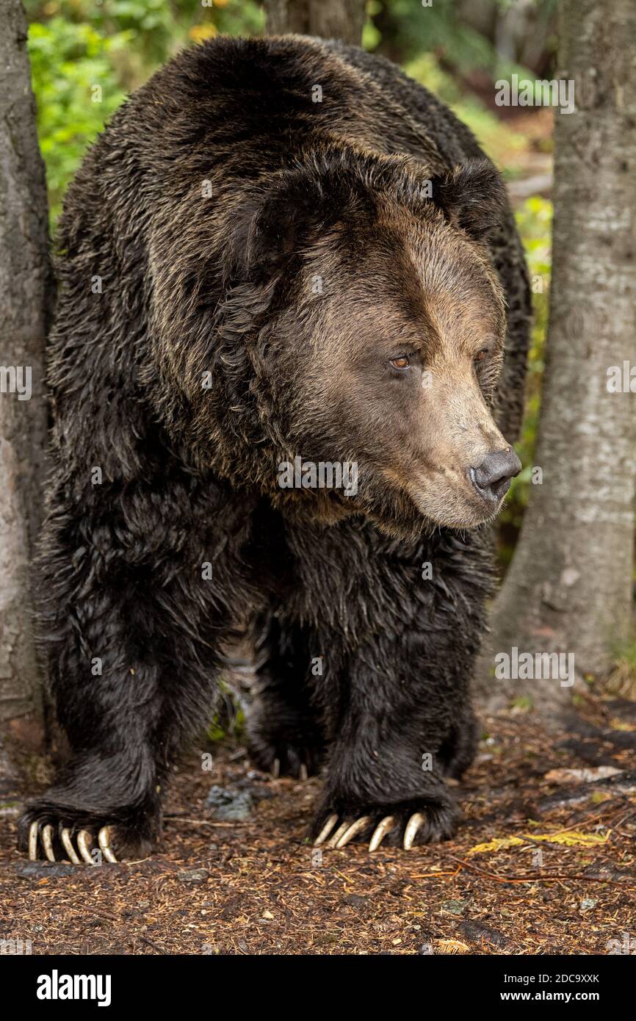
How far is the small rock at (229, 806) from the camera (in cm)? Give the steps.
Edges: (204, 804), (254, 804)
Real size: about 19.9 cm
Apparent size = 254 - 204 = 50 px
Focal length: about 1240 px
Depth = focal length * real size / apparent size = 1240 * 19.9 / 50 = 493.5 cm
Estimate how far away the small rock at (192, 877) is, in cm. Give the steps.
Edges: (177, 878), (209, 875)
Real size: about 10.4 cm
Apparent size = sqrt((209 - 177)^2 + (878 - 875)^2) = 32 px
Depth = focal length * real size / apparent size = 1240 * 10.4 / 32 = 403.0 cm
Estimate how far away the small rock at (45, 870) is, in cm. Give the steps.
Edges: (15, 870), (74, 870)
Real size: about 19.3 cm
Apparent size = 74 - 15 = 59 px
Depth = focal length * real size / apparent size = 1240 * 19.3 / 59 = 405.6 cm
